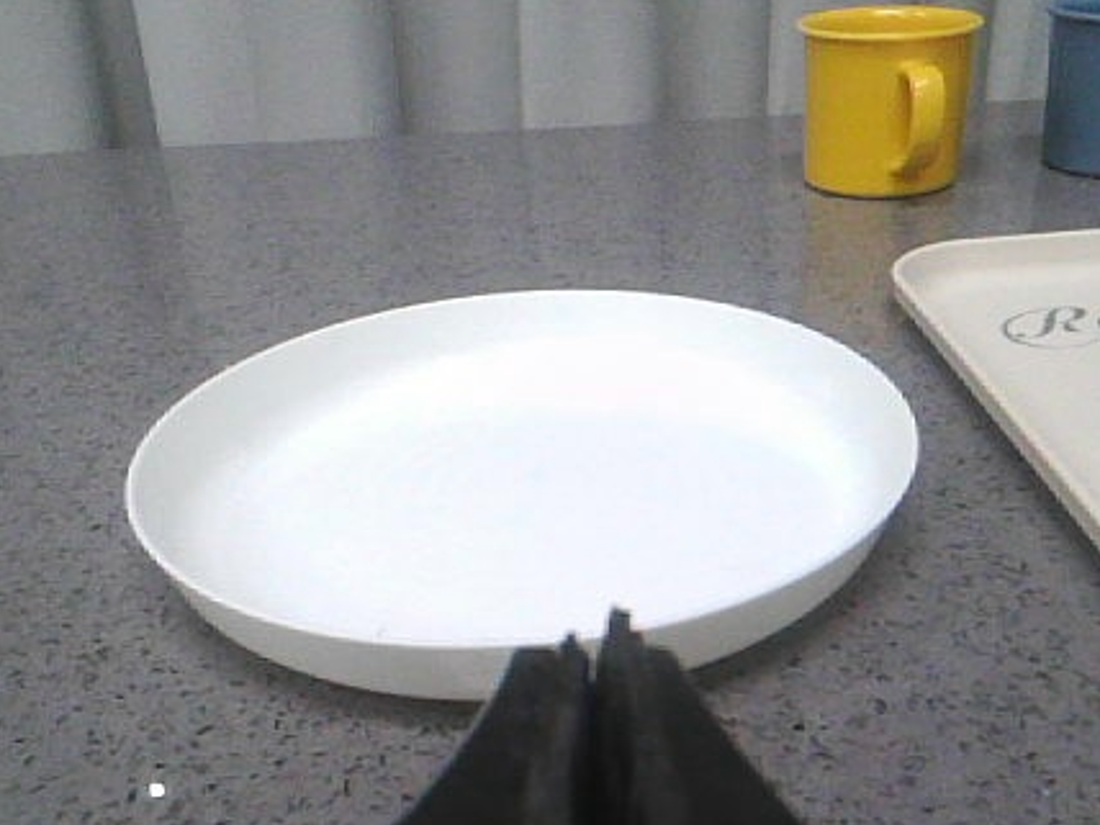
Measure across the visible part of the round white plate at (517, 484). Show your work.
Real size ≈ 17.4 cm
Edge pixels: (141, 549), (919, 430)
Size in pixels = √((919 − 141)² + (549 − 430)²) = 787 px
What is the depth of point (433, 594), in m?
0.28
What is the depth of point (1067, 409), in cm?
34.4
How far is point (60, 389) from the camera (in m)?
0.40
